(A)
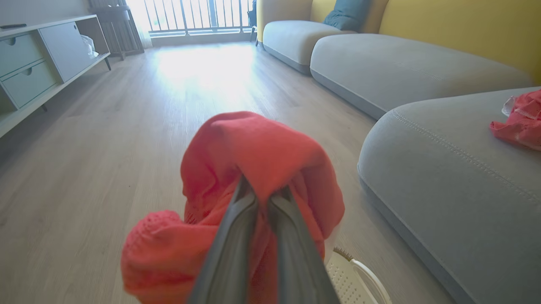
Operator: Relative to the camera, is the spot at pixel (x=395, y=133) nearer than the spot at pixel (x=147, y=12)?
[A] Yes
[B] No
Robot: A
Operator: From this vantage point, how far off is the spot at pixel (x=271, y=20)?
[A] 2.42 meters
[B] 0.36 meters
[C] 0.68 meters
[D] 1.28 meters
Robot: A
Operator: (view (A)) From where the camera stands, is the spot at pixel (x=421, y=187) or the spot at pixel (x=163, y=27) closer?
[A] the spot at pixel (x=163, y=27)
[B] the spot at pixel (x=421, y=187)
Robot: B
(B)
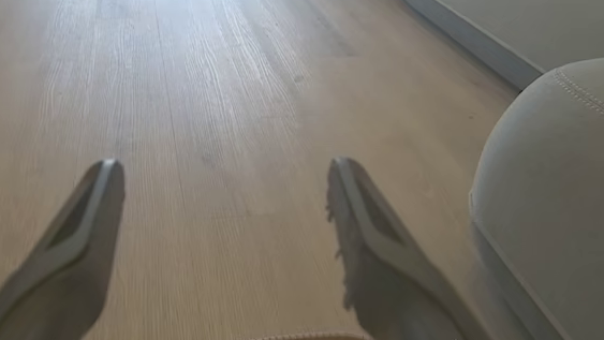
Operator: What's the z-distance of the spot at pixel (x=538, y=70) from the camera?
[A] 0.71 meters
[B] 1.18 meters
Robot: B
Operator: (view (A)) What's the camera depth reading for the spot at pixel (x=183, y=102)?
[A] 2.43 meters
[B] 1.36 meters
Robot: B
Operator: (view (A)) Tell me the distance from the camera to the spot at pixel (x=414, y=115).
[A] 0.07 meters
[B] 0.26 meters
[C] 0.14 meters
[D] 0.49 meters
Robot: D
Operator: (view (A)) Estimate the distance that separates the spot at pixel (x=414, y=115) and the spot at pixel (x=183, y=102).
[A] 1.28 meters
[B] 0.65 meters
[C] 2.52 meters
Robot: A
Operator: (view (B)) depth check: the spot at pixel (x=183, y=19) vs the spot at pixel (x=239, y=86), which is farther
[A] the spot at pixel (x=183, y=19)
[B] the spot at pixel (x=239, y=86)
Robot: A
